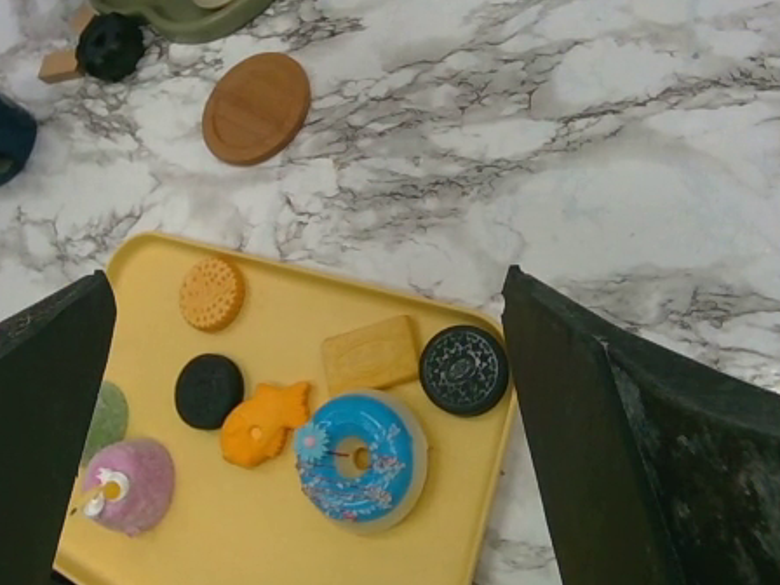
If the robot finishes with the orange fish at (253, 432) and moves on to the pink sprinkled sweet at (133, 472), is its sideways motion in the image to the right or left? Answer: left
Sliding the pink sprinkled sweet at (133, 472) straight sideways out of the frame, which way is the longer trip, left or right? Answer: right
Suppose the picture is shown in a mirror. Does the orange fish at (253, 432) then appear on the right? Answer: yes
